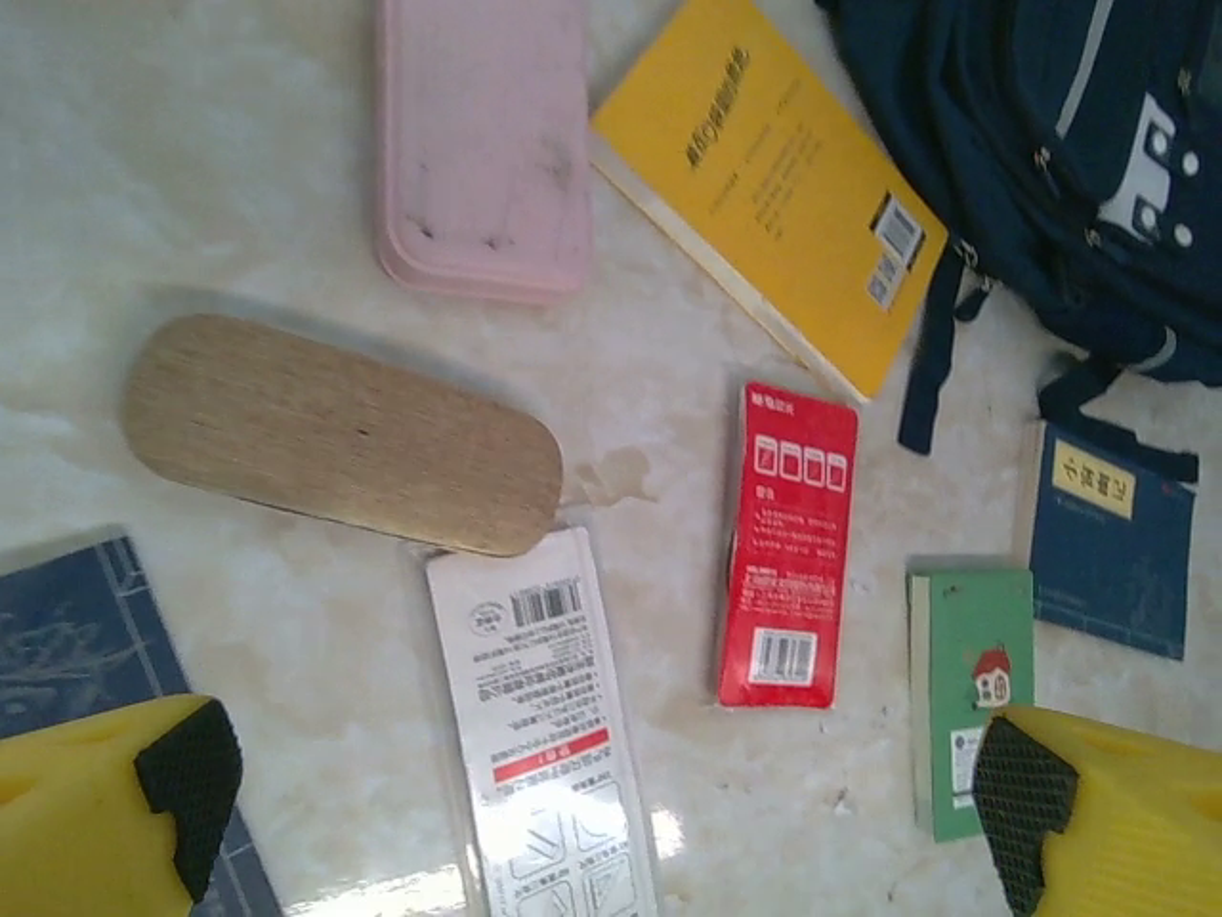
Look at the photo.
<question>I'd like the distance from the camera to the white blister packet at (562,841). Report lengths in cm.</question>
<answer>Maybe 32.1 cm.</answer>
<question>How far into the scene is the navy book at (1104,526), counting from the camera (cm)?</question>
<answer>The navy book at (1104,526) sits about 50.6 cm away.</answer>
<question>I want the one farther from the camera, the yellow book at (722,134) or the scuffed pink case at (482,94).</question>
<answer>The yellow book is farther.</answer>
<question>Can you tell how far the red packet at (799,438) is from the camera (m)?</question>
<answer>0.392 m.</answer>
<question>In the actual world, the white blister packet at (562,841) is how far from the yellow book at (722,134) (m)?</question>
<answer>Just about 0.347 m.</answer>
